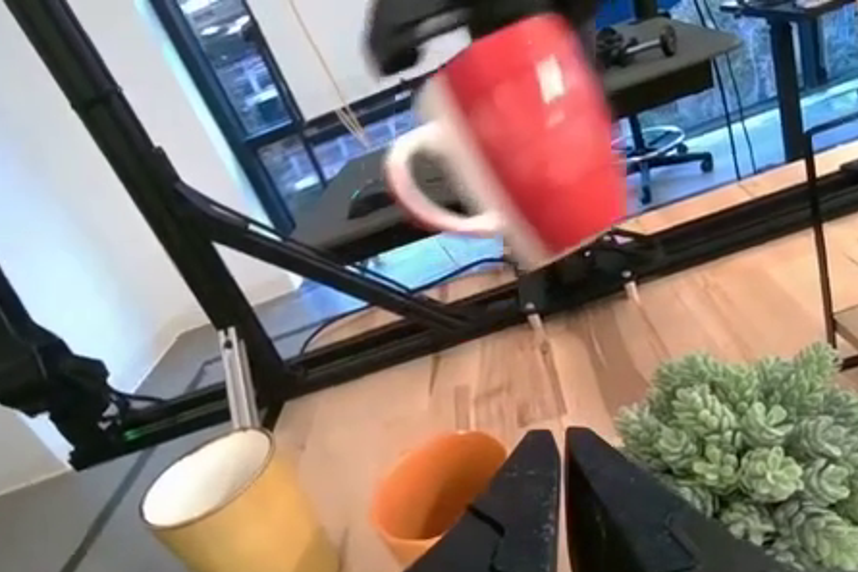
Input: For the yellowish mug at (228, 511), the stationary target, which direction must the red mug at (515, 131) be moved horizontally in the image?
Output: left
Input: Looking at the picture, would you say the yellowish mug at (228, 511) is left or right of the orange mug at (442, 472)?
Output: left
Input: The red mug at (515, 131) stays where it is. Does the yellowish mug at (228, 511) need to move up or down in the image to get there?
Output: up
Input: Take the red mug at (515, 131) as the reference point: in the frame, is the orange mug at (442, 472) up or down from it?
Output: down
